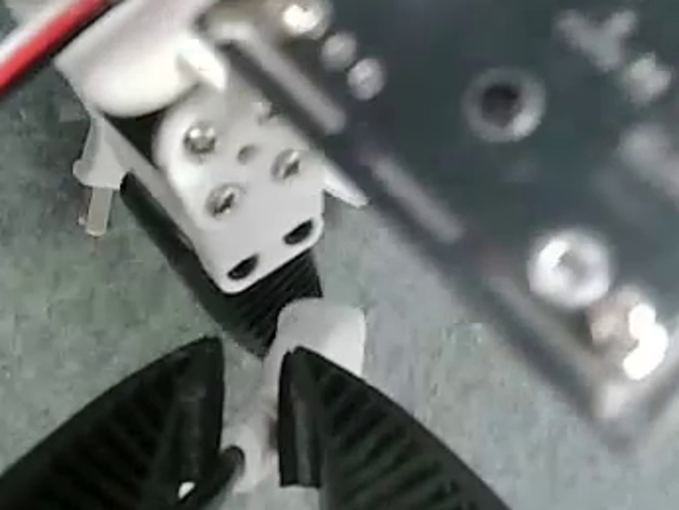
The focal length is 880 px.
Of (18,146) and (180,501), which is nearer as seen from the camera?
(180,501)

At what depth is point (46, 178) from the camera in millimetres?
269

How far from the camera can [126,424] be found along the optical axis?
0.11 m

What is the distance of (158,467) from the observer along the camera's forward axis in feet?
0.35

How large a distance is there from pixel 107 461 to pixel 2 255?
0.598 feet

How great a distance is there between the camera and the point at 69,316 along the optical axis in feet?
0.93

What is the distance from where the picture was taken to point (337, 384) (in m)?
0.12

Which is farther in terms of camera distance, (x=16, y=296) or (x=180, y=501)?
(x=16, y=296)

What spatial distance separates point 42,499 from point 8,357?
0.639 feet

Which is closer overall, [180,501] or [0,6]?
[180,501]

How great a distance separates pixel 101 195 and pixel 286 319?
0.13 meters

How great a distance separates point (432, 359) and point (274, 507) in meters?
0.08

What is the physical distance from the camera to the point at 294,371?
0.13 meters

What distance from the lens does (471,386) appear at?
1.225 ft

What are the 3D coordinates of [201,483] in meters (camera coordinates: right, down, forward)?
(-0.018, 0.029, 0.115)

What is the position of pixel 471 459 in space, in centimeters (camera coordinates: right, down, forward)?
(5.6, 8.7, 38.4)

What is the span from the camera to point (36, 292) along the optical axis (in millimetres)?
275

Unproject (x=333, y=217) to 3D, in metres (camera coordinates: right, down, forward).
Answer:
(-0.002, -0.014, 0.323)

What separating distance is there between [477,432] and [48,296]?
0.19 meters

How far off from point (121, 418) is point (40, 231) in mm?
175

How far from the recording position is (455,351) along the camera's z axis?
1.199 feet
